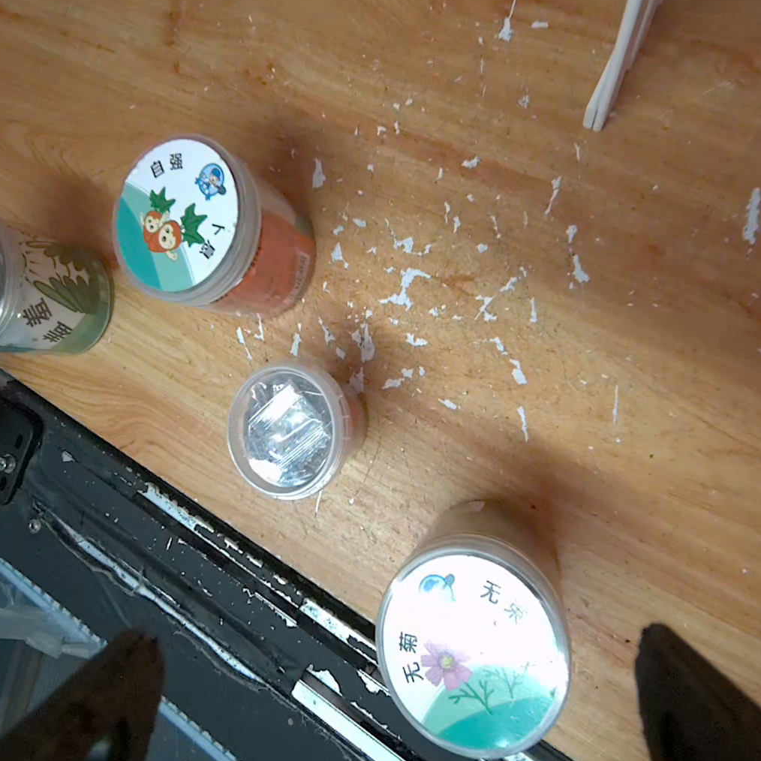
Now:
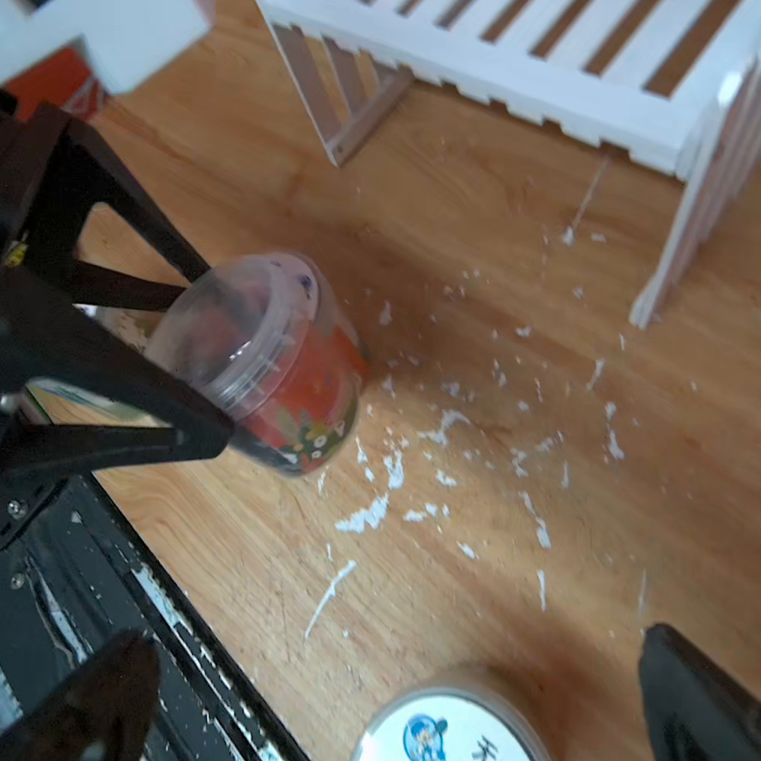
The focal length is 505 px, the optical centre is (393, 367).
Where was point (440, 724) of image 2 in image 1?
[448, 578]
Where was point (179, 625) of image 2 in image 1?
[199, 527]
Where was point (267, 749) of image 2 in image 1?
[307, 604]
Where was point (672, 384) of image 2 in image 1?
[633, 190]
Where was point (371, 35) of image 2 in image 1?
out of view
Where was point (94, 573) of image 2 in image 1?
[104, 501]
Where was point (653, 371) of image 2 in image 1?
[612, 178]
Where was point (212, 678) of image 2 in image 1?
[242, 562]
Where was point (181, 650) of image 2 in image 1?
[207, 546]
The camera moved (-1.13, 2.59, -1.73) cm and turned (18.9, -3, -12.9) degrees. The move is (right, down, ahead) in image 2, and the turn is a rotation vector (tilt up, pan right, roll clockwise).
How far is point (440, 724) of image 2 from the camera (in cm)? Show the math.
Match in image 1: (448, 578)
Lens distortion: small, but non-square pixels can throw off triangulation
Estimated depth ≈ 19.5 cm
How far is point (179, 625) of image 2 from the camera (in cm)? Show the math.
Match in image 1: (199, 527)
Lens distortion: small, but non-square pixels can throw off triangulation
Estimated depth ≈ 33.3 cm
